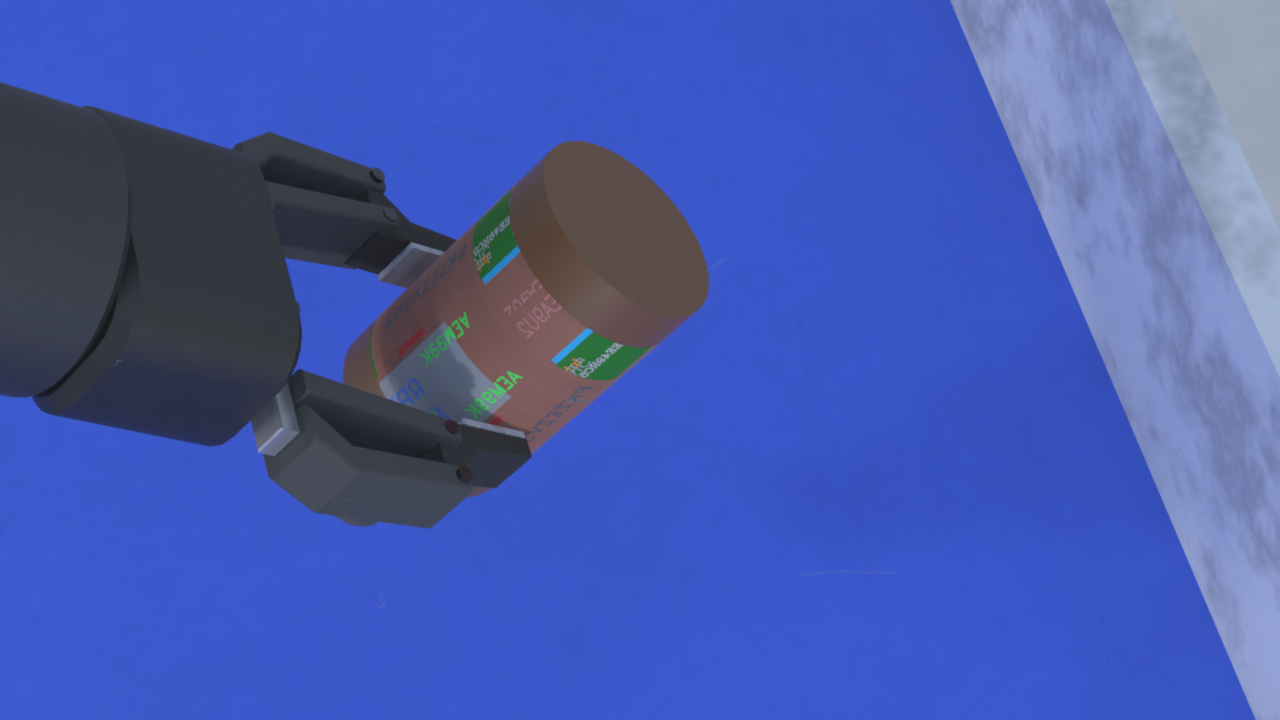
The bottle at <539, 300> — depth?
approximately 605 mm

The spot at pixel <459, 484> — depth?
approximately 598 mm

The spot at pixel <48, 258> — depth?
approximately 519 mm

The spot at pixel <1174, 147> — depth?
approximately 702 mm

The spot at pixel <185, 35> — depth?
approximately 880 mm

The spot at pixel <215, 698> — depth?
approximately 756 mm

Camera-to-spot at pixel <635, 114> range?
approximately 864 mm

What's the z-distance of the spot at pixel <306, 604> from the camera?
approximately 772 mm

